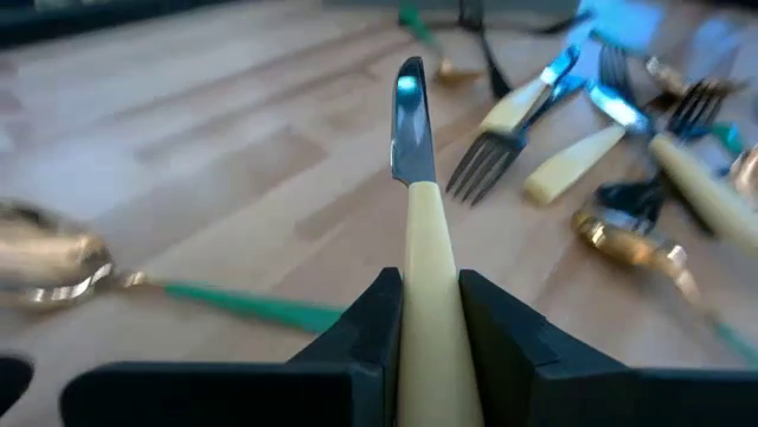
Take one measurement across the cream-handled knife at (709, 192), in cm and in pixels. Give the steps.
Actual span ~ 2.1 cm
Edge pixels: (694, 208), (722, 180)
Span in the image = sqrt((722 - 694)**2 + (208 - 180)**2) = 40 px
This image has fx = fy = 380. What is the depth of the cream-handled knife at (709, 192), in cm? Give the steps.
Distance from the camera = focal length * actual span / span in the image = 380 * 2.1 / 40 = 19.9 cm
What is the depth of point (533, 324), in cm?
6.9
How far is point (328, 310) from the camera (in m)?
0.171
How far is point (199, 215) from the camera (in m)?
0.205
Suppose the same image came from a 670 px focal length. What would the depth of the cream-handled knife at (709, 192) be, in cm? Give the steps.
Distance from the camera = focal length * actual span / span in the image = 670 * 2.1 / 40 = 35.2 cm
